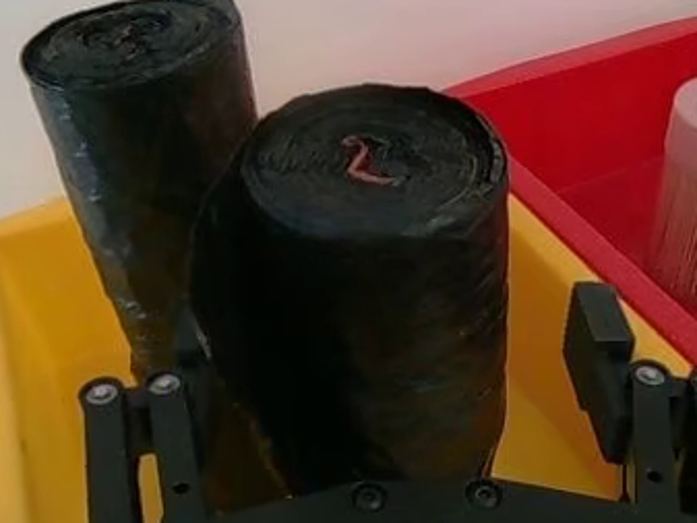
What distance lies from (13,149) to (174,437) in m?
0.250

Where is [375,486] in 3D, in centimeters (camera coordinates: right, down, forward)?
(0.4, 3.2, 11.8)

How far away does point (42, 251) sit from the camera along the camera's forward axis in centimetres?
32.1

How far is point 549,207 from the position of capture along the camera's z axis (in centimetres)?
30.0

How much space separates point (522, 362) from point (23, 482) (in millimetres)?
177

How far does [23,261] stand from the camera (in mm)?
320

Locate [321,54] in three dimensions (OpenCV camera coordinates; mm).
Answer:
(-12, -94, 368)

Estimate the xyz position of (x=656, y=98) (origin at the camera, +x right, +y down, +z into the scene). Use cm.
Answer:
(15.4, -8.2, 39.6)

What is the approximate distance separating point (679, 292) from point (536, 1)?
0.530 ft

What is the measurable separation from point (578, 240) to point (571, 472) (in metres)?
0.083

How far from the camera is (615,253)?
27.6 cm

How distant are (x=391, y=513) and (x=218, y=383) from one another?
0.057 m

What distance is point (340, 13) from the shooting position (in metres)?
0.360

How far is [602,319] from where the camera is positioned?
0.163 meters

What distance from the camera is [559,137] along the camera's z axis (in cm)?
38.8

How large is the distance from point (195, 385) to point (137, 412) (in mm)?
11

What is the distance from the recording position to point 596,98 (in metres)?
0.383

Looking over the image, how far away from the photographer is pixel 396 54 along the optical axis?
383mm
